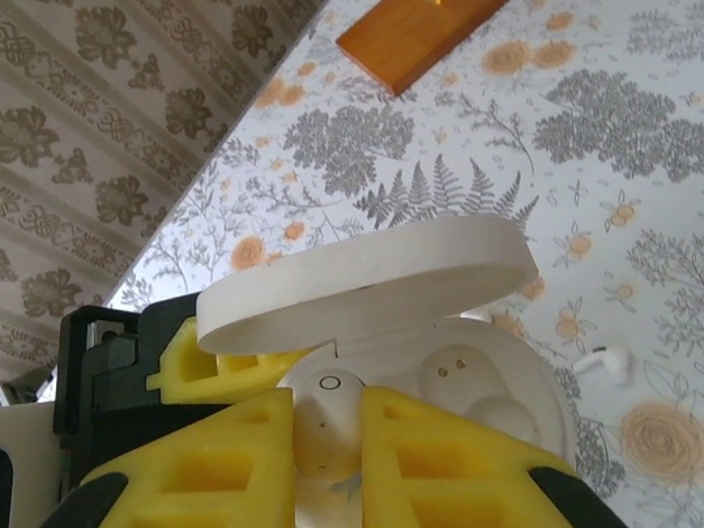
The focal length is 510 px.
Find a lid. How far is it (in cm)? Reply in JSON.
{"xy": [425, 272], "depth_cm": 7.0}
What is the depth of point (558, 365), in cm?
32.4
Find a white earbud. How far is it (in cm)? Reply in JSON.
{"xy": [617, 358], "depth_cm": 30.6}
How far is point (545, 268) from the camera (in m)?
0.357
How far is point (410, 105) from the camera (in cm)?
49.6
